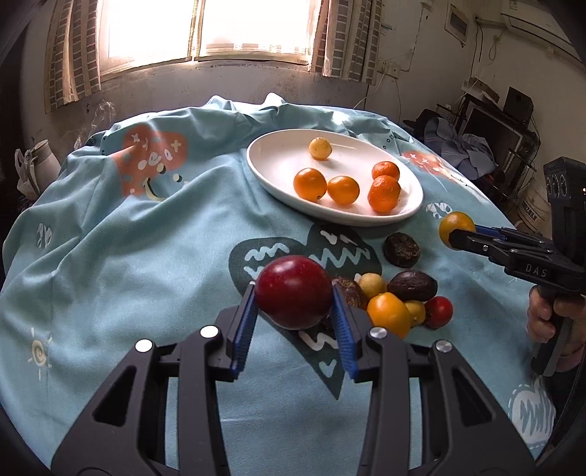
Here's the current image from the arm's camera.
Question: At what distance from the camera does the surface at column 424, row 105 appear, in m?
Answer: 1.120 m.

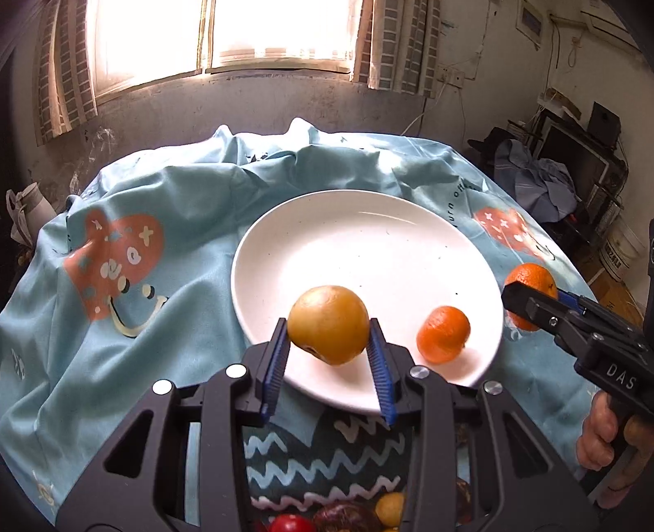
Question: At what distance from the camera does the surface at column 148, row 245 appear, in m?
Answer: 0.218 m.

